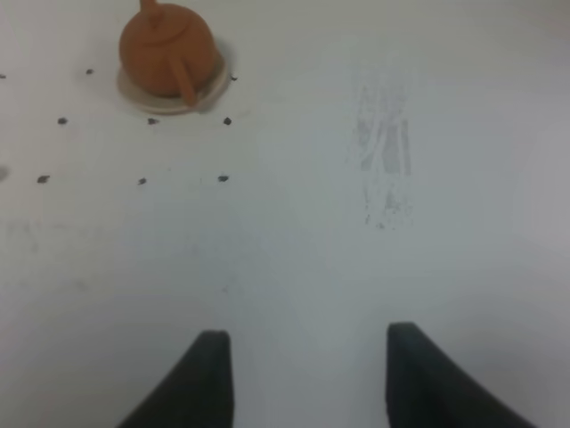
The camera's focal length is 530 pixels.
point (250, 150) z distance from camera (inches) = 18.7
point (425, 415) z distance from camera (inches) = 3.6
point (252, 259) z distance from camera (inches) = 16.0
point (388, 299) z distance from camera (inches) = 14.9
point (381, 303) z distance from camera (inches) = 14.9
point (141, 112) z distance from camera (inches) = 20.2
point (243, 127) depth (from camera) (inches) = 19.3
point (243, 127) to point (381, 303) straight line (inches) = 8.3
